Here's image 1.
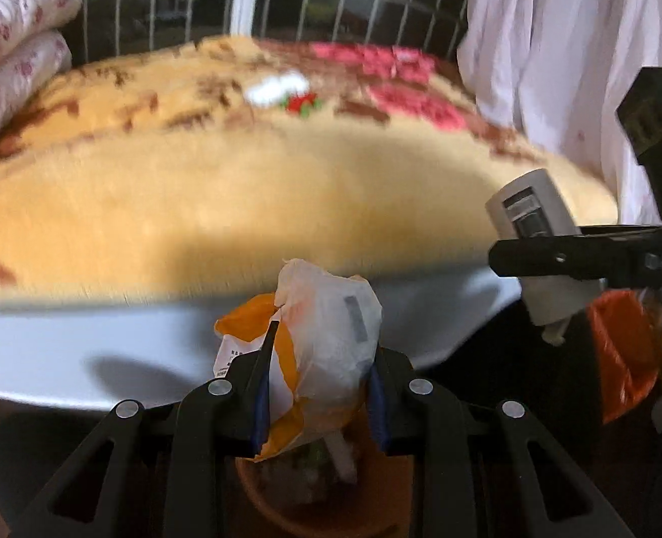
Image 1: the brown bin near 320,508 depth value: 40.2 centimetres
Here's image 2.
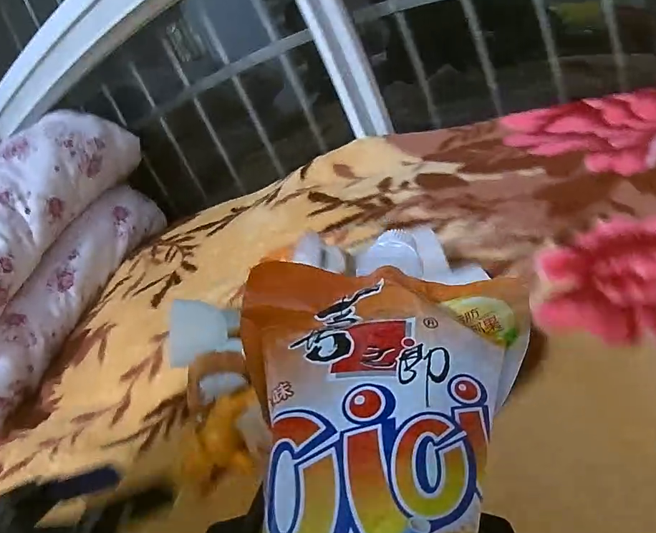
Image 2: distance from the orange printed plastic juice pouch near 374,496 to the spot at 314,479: 1.3 centimetres
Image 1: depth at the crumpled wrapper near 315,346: 9.5 centimetres
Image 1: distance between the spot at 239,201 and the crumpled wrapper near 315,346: 14.6 centimetres
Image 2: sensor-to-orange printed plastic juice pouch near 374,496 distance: 7.5 centimetres
